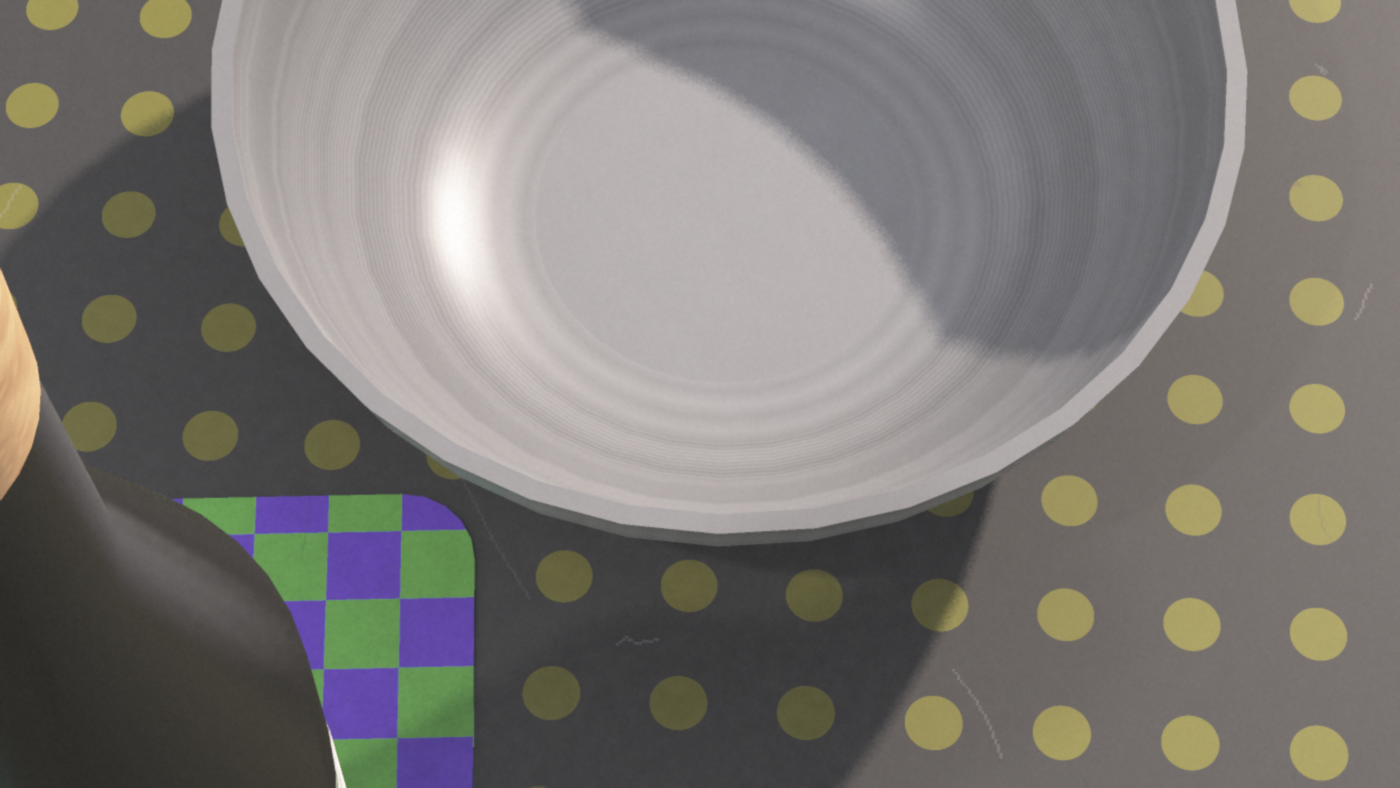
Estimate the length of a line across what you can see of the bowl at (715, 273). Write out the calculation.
True span ≈ 13.6 cm
Opposite edges: (257, 273), (1201, 273)
Span in pixels = 1201 - 257 = 944 px
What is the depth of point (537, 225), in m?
0.52
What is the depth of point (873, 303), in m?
0.51
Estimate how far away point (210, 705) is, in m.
0.31
